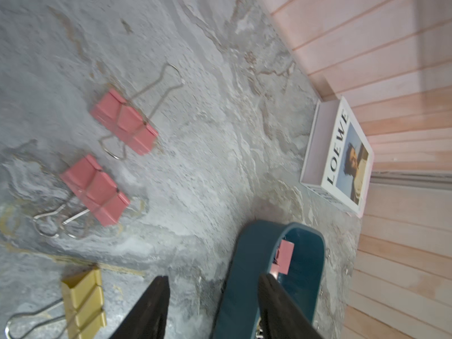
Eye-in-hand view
1. Sweeping sideways from the photo's centre, which direction gets you to the pink binder clip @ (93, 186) before you hit the edge, left or right?
left
2. Which vertical line of a 3x3 composition grid lies closer to the pink binder clip: right or left?
left
